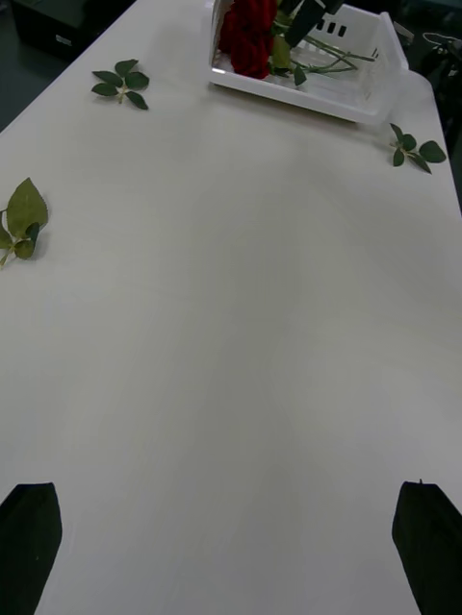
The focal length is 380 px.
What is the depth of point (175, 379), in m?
0.38
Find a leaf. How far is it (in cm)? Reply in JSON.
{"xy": [430, 150], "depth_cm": 74.5}
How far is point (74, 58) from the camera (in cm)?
196.1
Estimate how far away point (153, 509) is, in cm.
31.7
